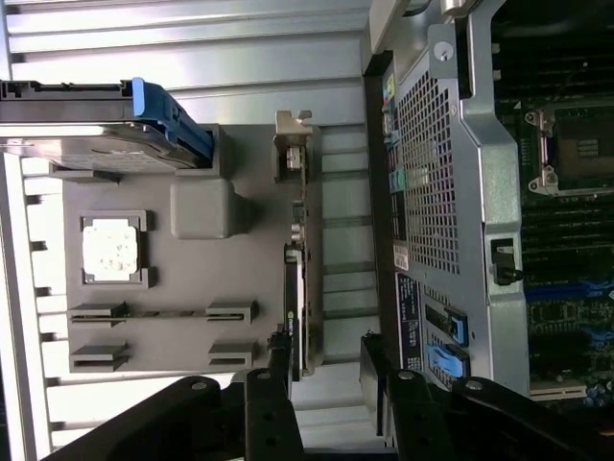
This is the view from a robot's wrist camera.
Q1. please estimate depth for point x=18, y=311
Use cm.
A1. 32.6 cm

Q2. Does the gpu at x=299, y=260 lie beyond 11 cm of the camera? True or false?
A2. true

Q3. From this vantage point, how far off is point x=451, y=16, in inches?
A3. 6.7 in

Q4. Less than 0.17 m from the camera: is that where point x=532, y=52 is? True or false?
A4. false

